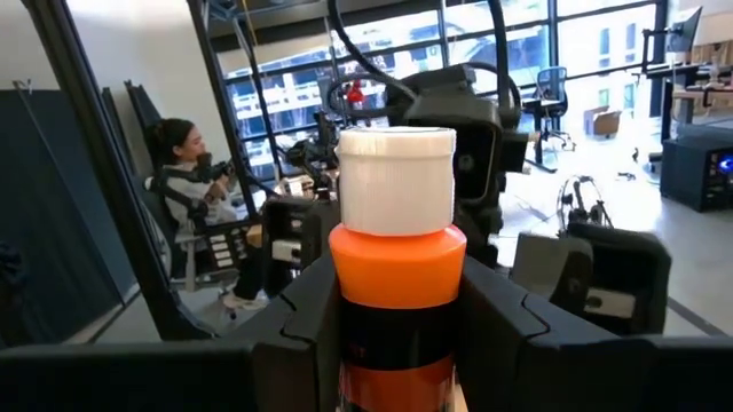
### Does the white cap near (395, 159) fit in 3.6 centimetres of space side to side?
Yep

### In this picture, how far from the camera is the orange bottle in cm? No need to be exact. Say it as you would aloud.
Eight centimetres

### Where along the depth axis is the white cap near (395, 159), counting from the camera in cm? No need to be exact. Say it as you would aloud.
Eight centimetres

